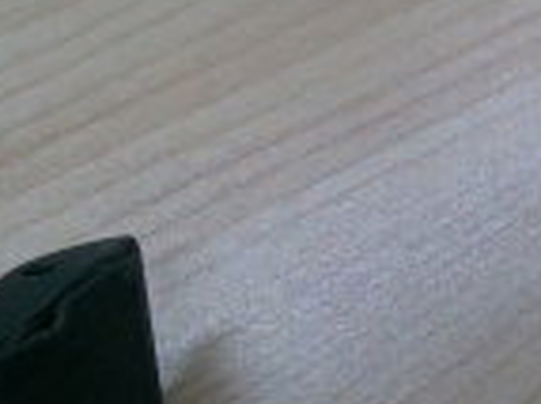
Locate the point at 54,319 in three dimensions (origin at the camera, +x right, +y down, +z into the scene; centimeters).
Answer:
(-1.8, 1.0, 7.7)

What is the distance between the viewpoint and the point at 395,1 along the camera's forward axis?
4.86 inches

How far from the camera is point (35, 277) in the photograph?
8.3 cm

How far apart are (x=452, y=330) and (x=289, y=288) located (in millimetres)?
21

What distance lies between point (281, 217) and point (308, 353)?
1.9cm

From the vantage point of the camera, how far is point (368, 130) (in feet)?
0.38

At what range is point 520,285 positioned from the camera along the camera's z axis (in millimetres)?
99

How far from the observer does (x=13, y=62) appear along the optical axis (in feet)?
0.43

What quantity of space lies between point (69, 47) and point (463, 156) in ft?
0.20

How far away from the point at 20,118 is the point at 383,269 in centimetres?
5.7

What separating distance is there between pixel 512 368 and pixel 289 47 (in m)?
0.06

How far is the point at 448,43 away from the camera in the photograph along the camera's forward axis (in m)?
0.12

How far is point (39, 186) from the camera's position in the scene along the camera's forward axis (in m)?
0.12

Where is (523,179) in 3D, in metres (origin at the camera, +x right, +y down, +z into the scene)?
(0.034, -0.003, 0.106)

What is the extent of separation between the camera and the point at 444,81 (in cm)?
11.5

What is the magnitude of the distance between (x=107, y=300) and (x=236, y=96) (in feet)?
0.15

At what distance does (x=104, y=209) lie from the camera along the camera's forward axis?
11.7cm

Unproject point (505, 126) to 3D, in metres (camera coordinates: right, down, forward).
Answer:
(0.032, -0.011, 0.110)
